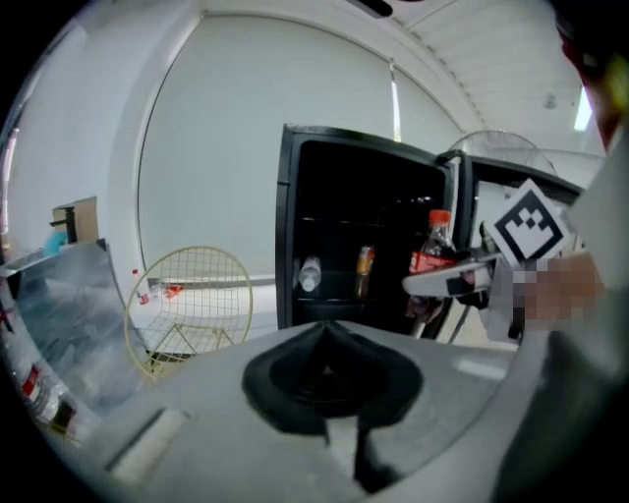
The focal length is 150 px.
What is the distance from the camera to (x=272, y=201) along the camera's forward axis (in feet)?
2.597

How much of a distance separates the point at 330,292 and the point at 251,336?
2.174 ft

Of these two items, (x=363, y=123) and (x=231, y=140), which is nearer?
(x=231, y=140)

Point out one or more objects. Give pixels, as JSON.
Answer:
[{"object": "fridge", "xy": [353, 195]}, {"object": "clear water bottle", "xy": [309, 273]}]

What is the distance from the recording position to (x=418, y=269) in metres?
0.176

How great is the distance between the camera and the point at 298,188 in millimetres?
246

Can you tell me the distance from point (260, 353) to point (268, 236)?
0.836 meters

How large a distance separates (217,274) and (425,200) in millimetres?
1049

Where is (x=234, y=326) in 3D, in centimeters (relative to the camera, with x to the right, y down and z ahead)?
(-46.7, 41.7, 68.5)

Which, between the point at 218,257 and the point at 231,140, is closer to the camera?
the point at 231,140

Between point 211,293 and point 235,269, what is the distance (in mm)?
220

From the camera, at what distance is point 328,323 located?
100mm

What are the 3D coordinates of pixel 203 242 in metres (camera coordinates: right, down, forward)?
(-0.659, -0.043, 0.712)

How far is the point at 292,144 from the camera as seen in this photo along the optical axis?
8.81 inches

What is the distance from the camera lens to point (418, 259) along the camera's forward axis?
17.9 centimetres

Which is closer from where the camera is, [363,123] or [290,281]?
[290,281]

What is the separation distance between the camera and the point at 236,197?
2.348ft

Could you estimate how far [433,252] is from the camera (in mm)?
171
